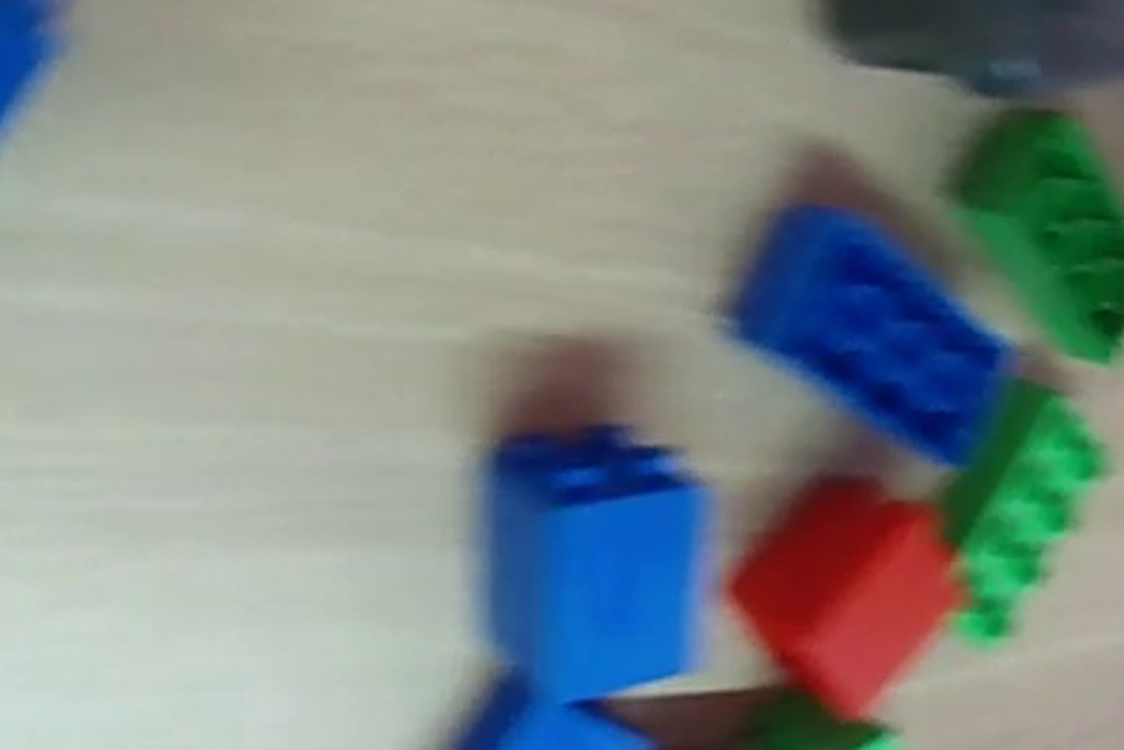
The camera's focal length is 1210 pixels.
[request] After releasing the blue brick located at [597, 520], which way in the camera image should the wrist move to get to the red lego located at [851, 586], left or right?
Options: right | left
[reply] right
[request] Which side of the red lego located at [851, 586], left or right as the camera sees it, would you poke so that it slides closer to the green lego located at [1042, 206]?
Options: left | right
[reply] left
[request] Which half of the photo, right or left, would you crop off to get rid of the green lego located at [1042, 206]?
Options: left | right
[reply] right
